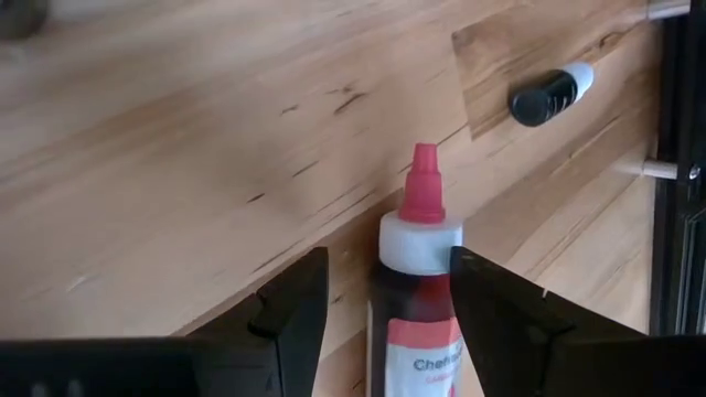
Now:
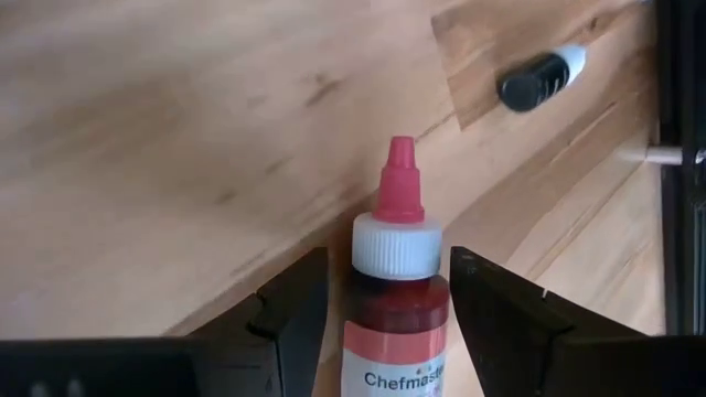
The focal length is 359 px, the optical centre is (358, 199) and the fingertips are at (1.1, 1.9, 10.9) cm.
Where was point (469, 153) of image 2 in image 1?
[478, 162]
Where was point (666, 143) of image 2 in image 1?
[663, 159]
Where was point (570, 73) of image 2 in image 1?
[578, 90]
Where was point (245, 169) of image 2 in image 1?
[277, 170]
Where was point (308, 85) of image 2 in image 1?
[336, 96]
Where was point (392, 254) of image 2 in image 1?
[415, 250]
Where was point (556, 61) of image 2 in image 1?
[565, 78]
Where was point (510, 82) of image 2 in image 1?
[520, 96]
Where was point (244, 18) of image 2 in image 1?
[281, 33]
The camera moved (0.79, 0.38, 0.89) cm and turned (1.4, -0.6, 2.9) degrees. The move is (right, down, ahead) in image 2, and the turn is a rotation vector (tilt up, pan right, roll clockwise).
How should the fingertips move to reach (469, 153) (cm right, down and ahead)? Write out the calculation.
Same point in image 1: (478, 162)
Lens distortion: small
Corrected for the turn = (478, 162) rotated by (-1.4, 0.6, -2.9) degrees = (480, 165)
Shift in y = 165 - 153 = 12 px
Pixels from centre = 165 - 199 = -34 px
Depth = (focal length * move down - pixels from centre * move ahead) / shift = (359 * 0.38 - (-34) * 0.89) / 12 = (136.42 - (-30.26)) / 12 = 166.68 / 12 = 13.9 cm
Right of the camera = (x - centre x) * depth / focal length = (469 - 358) * 13.9 / 359 = 4.3 cm
Down from the camera = (y - centre y) * depth / focal length = (153 - 199) * 13.9 / 359 = -1.8 cm
Offset = (right, down, depth) - fingertips = (4.3, -1.8, 13.9) - (1.1, 1.9, 10.9) = (3.2, -3.7, 3.0) cm
Would closing now pinch that exact spot? no
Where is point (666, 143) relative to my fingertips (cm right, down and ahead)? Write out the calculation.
Same point in image 1: (663, 159)
Lens distortion: small
Corrected for the turn = (663, 159) rotated by (-1.4, 0.6, -2.9) degrees = (666, 152)
Shift in y = 152 - 143 = 9 px, too small to triangulate
Depth: about 23.9 cm
Right of the camera: about 20.8 cm
Down from the camera: about -3.8 cm
Offset = (right, down, depth) - fingertips = (20.8, -3.8, 23.9) - (1.1, 1.9, 10.9) = (19.7, -5.7, 13.0) cm
Would closing now pinch that exact spot? no
